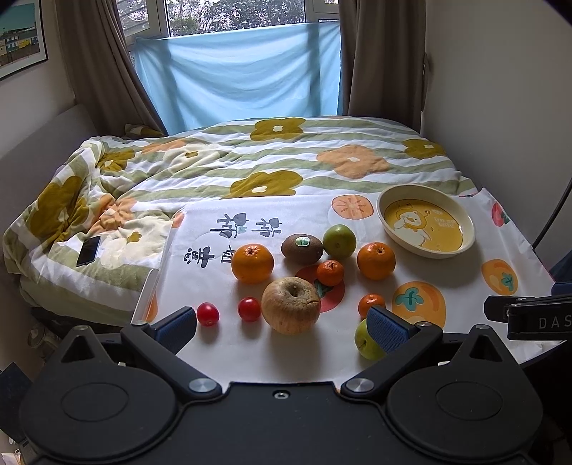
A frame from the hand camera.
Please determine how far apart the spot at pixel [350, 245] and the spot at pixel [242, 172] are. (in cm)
approximately 72.9 cm
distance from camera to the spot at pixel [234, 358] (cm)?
approximately 31.5 cm
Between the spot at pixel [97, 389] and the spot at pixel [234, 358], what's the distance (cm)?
approximately 28.5 cm
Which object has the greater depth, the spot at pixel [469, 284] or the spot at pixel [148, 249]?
the spot at pixel [148, 249]
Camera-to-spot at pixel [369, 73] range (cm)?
approximately 125.5 cm
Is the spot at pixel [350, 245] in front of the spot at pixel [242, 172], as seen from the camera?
yep
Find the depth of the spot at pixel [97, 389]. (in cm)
approximately 4.9 cm
